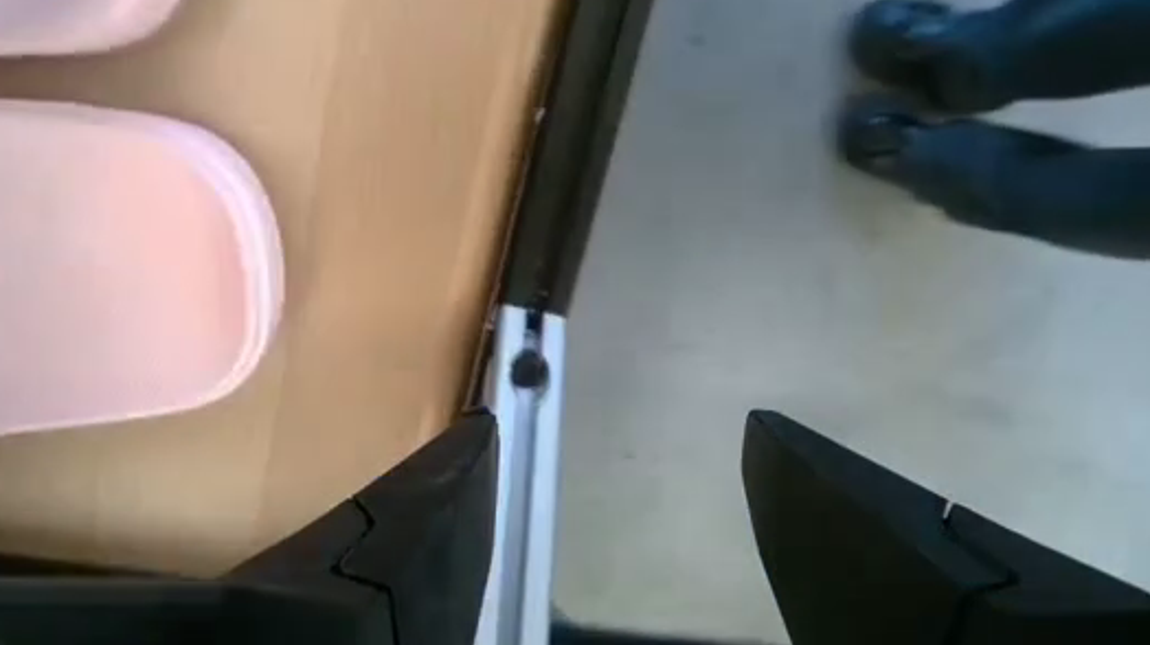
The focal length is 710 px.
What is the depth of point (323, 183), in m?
0.20
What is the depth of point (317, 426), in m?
0.22
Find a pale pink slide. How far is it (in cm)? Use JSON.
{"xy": [55, 253], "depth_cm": 18.9}
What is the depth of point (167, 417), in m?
0.21
